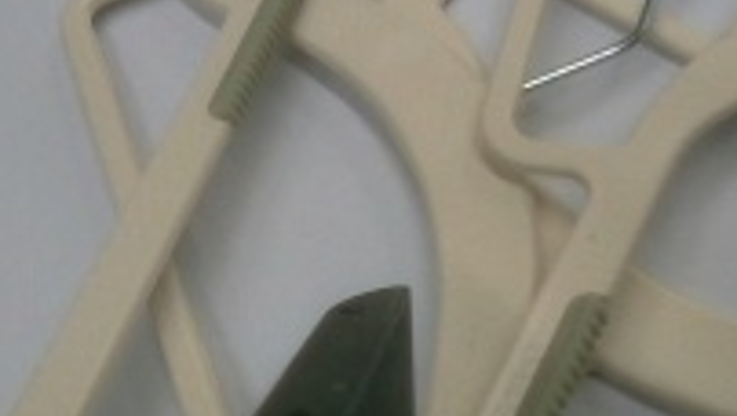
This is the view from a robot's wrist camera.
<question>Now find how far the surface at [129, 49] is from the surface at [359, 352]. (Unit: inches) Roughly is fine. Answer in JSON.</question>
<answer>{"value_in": 5}</answer>
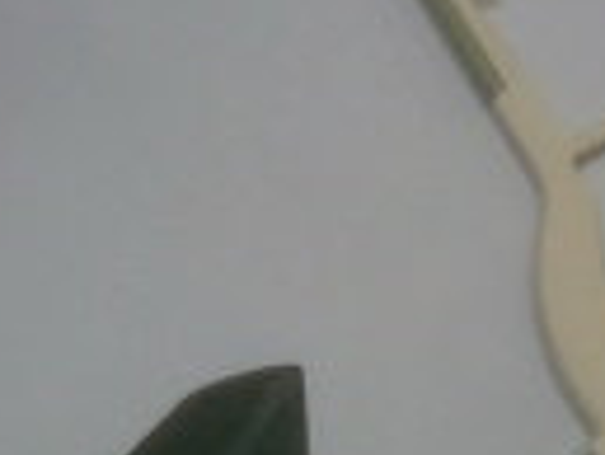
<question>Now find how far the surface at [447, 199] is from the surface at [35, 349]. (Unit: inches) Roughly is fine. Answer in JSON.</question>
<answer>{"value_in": 4}</answer>
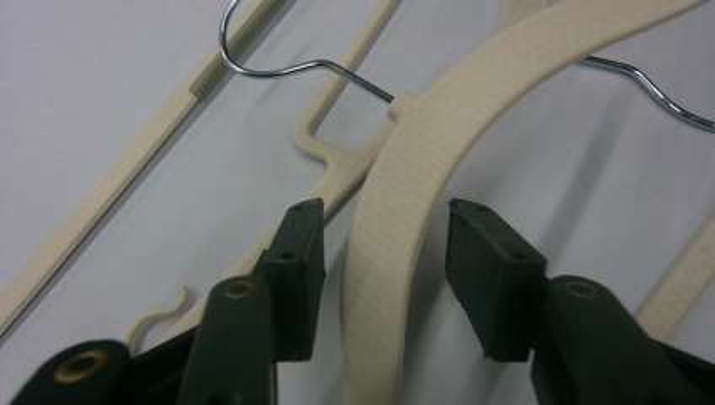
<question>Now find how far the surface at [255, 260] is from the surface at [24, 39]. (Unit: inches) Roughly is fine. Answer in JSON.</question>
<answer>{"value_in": 7}</answer>
